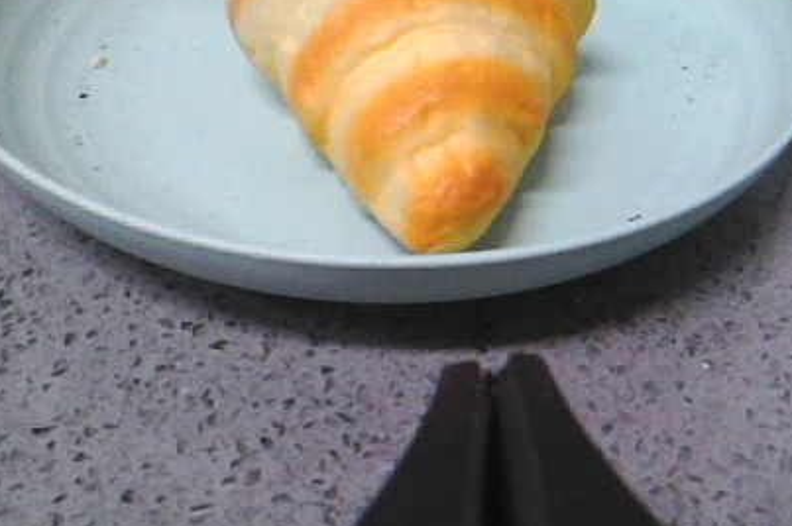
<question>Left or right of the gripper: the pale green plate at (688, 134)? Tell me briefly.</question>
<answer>I'm going with right.</answer>
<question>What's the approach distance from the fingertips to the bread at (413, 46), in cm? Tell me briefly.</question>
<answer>Roughly 9.0 cm.</answer>
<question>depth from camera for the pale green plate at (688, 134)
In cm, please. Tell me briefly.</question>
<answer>Around 23.2 cm.</answer>
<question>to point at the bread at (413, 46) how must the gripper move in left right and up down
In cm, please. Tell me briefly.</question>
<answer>Roughly 1.6 cm left and 2.7 cm up.</answer>
